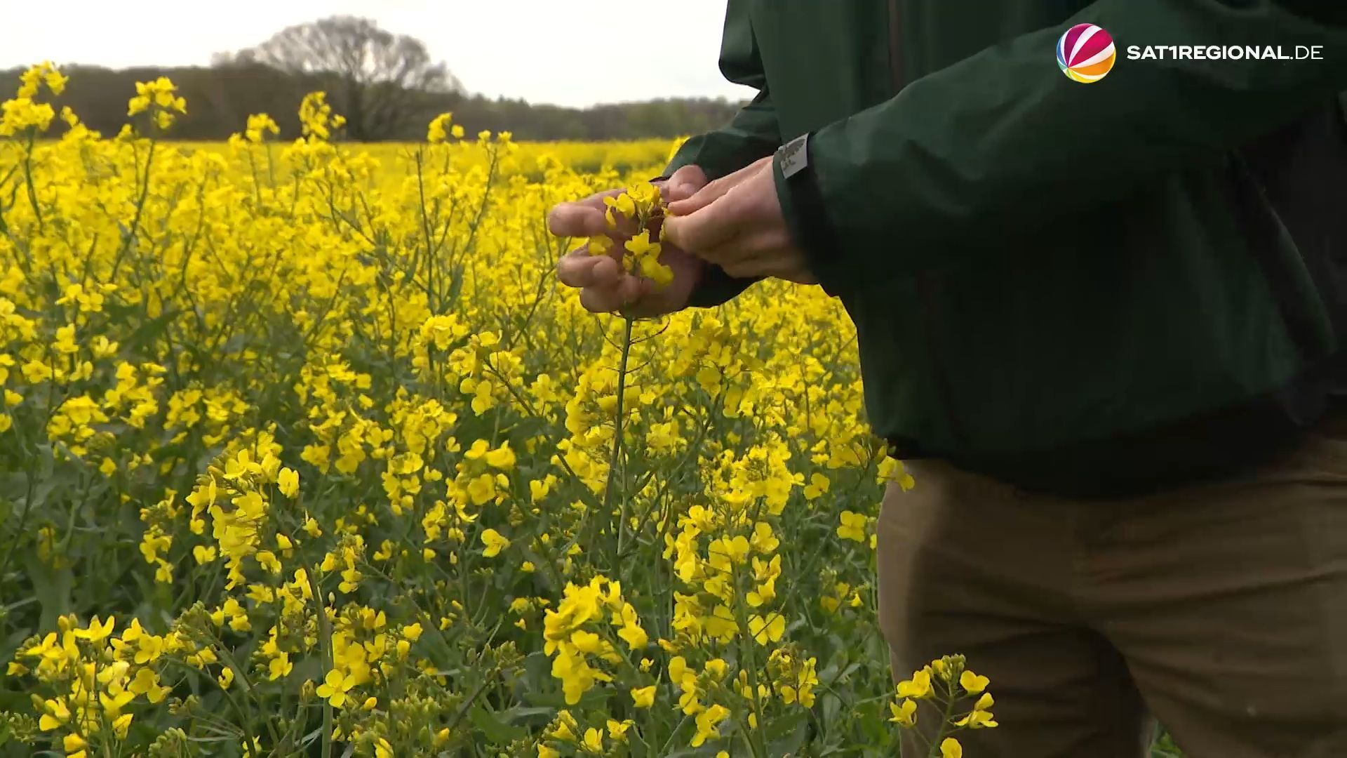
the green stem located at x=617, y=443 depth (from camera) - 1.26 m.
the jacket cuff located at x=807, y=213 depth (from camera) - 1.07 m.
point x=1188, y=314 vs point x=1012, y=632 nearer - Point x=1188, y=314.
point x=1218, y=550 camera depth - 1.18 m.
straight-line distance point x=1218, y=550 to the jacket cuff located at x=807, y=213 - 0.43 m.
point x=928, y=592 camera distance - 1.37 m.
